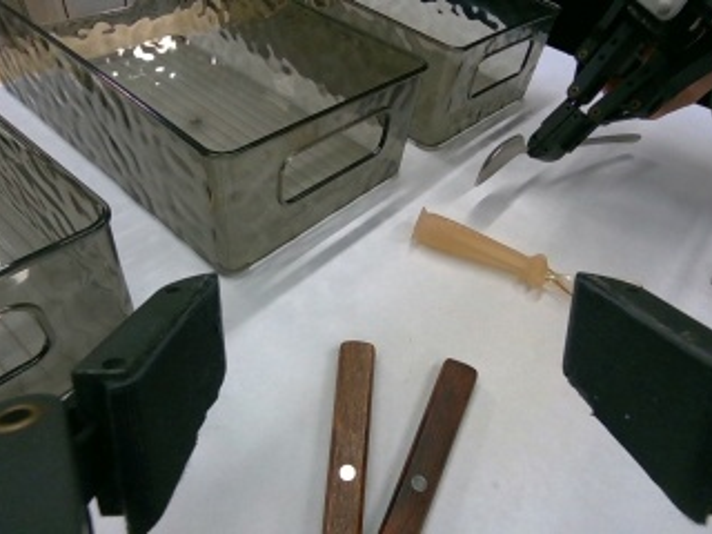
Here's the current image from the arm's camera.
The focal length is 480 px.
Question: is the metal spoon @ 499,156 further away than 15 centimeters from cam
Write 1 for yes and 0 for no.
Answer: 1

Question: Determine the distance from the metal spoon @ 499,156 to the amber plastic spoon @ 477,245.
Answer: 8.3 centimeters.

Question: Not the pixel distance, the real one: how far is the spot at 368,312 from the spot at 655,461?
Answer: 17.6 centimeters.

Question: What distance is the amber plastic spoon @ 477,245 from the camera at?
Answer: 27.4 centimeters.

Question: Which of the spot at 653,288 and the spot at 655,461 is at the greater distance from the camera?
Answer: The spot at 653,288.

